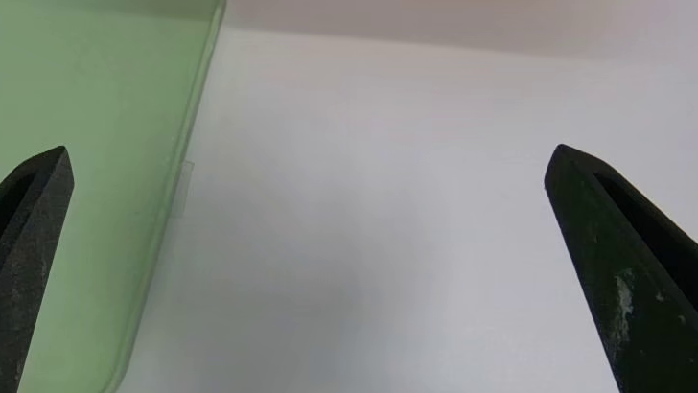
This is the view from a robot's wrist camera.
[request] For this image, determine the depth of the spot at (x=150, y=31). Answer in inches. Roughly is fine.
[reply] 13
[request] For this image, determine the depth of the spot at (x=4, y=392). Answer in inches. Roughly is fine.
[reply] 3
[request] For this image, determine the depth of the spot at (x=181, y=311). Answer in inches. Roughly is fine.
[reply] 11
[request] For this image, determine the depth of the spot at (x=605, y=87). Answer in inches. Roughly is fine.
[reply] 13
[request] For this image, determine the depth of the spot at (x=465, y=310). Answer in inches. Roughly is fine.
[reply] 11
